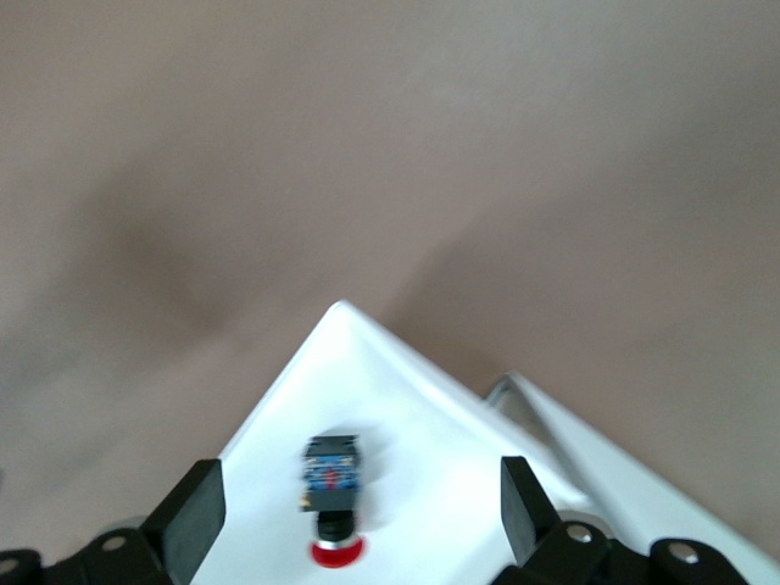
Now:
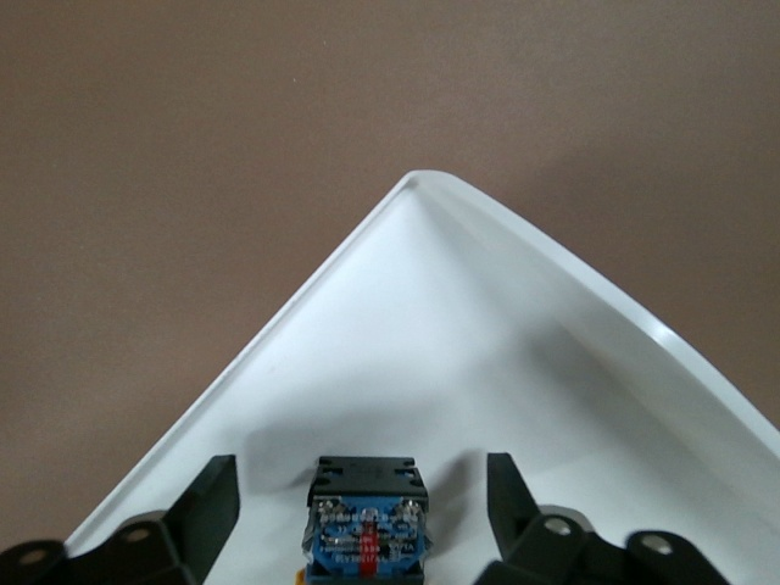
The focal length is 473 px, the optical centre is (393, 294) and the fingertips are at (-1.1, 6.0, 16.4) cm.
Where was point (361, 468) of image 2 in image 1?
[327, 442]
